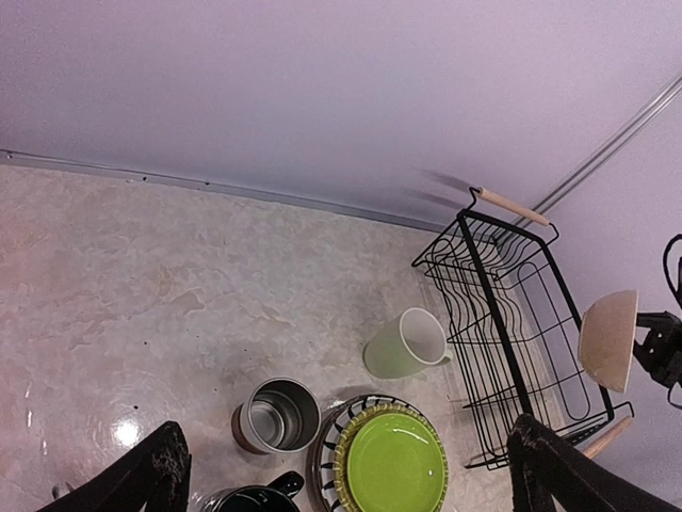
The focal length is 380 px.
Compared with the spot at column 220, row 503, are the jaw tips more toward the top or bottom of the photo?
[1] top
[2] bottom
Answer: [1] top
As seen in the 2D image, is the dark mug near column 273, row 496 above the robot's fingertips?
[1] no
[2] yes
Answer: [1] no
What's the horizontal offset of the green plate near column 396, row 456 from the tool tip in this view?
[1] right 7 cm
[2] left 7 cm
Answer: [1] right 7 cm
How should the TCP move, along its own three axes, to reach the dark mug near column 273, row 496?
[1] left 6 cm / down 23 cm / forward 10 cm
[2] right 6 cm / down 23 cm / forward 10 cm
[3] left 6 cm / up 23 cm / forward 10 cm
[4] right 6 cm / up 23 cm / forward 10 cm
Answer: [1] left 6 cm / down 23 cm / forward 10 cm
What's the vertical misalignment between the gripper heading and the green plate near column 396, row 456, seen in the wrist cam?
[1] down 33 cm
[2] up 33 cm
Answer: [1] down 33 cm
